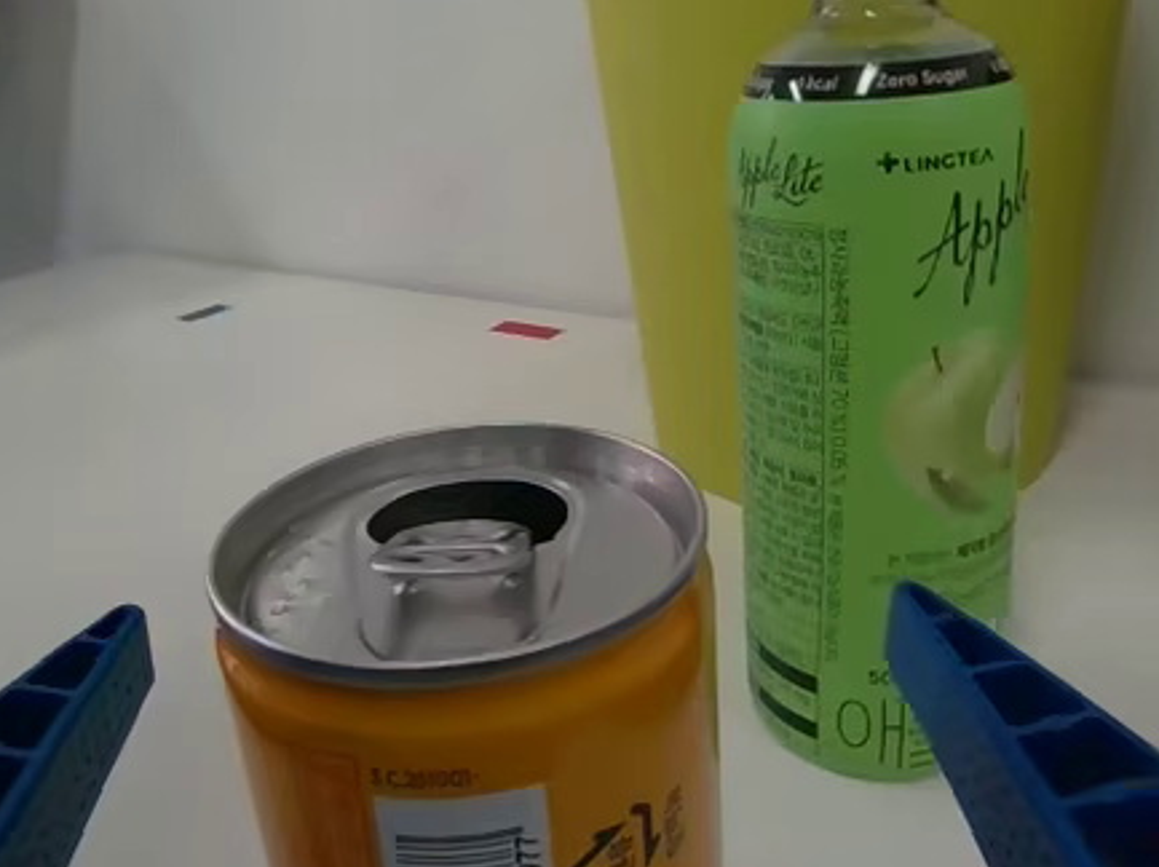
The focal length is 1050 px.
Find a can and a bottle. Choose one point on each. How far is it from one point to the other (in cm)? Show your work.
Can: at (477, 742), depth ≈ 8.8 cm
Bottle: at (879, 191), depth ≈ 20.4 cm
Offset in the image plane ≈ 9.5 cm
Depth offset = 20.4 − 8.8 = 11.6 cm
Distance = √(offset in the image plane² + depth offset²) = √(9.5² + 11.6²) = 15.0 cm
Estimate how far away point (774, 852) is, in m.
0.231
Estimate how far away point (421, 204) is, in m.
0.673
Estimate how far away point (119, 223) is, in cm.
89.5
